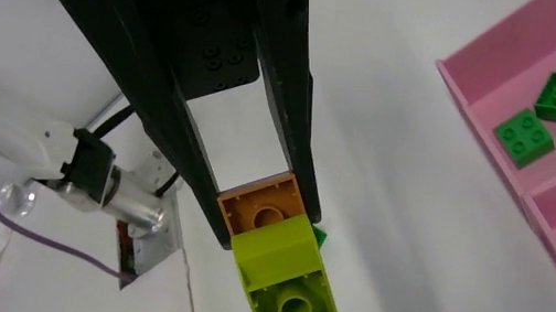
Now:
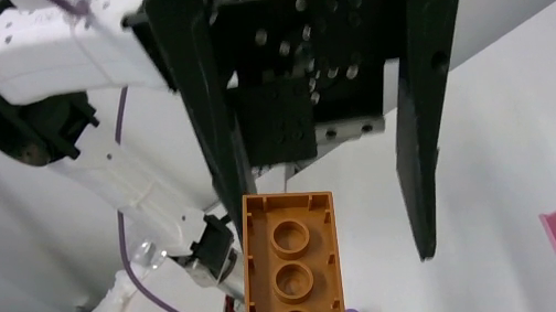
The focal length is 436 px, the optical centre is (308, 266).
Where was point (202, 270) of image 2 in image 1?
[79, 194]
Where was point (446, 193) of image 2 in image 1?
[336, 70]
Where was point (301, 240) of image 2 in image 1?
moved
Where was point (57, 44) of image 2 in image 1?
out of view
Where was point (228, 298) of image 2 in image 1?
[120, 223]
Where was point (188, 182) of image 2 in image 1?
[42, 107]
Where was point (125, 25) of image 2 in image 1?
out of view
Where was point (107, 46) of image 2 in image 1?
out of view
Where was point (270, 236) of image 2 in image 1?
moved
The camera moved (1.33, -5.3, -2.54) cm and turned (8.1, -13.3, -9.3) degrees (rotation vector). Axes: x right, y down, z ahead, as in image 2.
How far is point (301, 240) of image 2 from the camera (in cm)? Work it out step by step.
Same point in image 1: it moved, so can't triangulate
Estimated depth ≈ 15.3 cm
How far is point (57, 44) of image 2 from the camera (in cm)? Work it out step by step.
Same point in image 1: out of view, so can't triangulate
Estimated depth ≈ 32.2 cm
